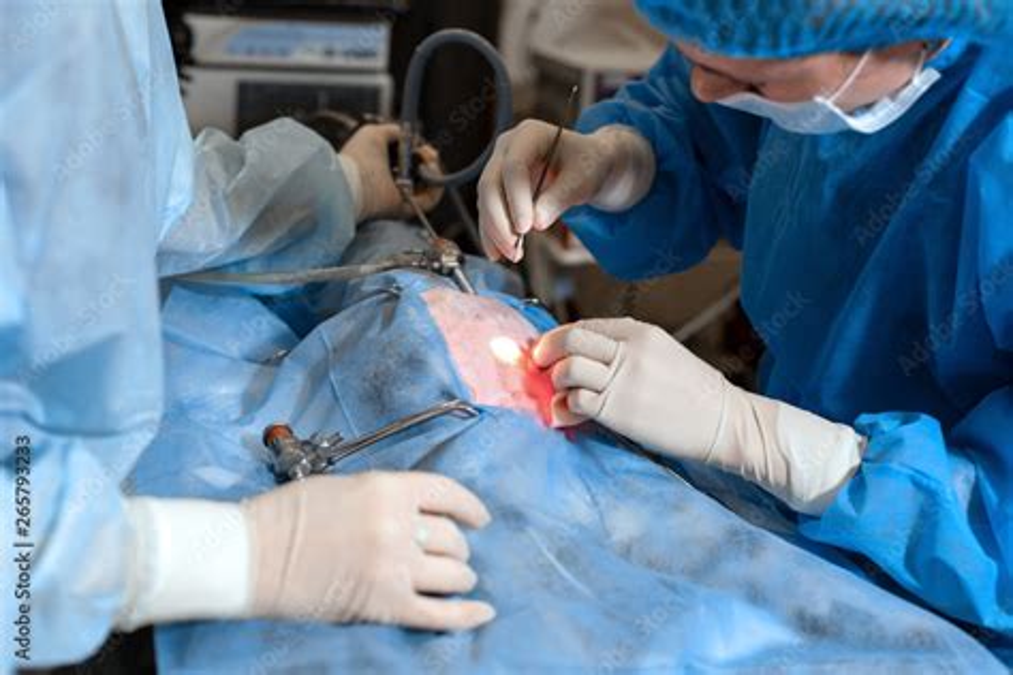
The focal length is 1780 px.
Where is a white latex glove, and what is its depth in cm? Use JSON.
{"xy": [695, 409], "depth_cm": 128.2}
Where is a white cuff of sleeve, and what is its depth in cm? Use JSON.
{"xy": [186, 562], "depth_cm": 106.5}
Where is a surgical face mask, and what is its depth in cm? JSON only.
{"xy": [830, 110], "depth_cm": 122.2}
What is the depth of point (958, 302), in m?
1.282
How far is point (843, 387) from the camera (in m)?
1.399
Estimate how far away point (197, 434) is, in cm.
127.5
